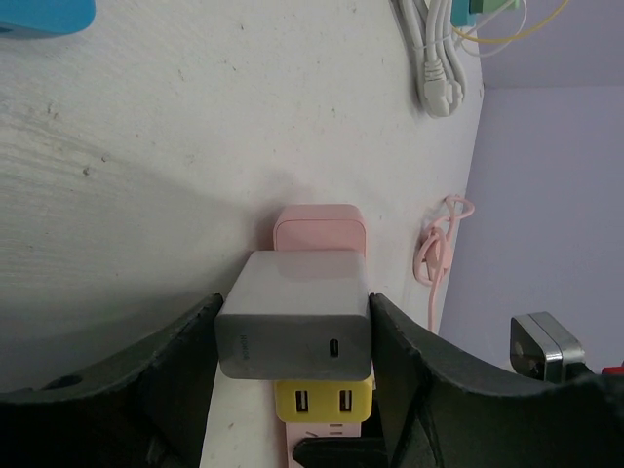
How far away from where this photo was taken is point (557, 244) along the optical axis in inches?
28.37

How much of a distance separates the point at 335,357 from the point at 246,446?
0.12 m

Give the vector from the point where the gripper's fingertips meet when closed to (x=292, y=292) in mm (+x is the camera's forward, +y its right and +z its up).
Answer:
(-8, -1, 4)

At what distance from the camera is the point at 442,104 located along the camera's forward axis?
1.149 feet

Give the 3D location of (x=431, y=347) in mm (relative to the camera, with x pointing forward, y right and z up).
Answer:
(91, 27, -26)

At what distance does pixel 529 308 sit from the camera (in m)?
0.72

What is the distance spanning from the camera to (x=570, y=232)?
71.4cm

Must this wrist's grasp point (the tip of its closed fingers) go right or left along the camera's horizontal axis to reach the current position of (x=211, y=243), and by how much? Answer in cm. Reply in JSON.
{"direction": "left", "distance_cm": 3.7}

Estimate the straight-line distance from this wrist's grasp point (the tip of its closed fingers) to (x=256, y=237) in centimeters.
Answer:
5.1

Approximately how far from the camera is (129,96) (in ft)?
0.39

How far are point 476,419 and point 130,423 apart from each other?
0.06 metres

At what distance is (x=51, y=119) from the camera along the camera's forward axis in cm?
10.1

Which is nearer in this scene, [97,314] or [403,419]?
[403,419]

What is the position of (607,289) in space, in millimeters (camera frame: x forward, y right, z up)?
(675, 521, -93)

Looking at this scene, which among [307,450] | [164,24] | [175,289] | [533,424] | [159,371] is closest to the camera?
[533,424]

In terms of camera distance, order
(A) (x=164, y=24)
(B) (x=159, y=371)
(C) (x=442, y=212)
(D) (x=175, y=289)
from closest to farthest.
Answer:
(B) (x=159, y=371), (A) (x=164, y=24), (D) (x=175, y=289), (C) (x=442, y=212)

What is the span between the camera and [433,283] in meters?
0.47

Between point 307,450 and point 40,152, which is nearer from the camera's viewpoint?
point 40,152

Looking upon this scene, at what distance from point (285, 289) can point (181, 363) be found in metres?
0.05

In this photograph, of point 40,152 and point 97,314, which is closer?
point 40,152

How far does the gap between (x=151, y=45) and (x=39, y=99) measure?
0.134ft

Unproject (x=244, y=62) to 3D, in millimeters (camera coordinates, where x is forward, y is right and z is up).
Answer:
(161, -32, 74)

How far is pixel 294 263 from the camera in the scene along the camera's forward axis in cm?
16.4

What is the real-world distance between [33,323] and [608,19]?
76.7 centimetres

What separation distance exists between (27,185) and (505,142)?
2.803 ft

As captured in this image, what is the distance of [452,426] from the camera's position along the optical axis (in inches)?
2.35

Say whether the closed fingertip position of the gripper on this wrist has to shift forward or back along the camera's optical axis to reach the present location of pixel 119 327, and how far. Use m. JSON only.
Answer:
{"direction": "back", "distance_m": 0.019}
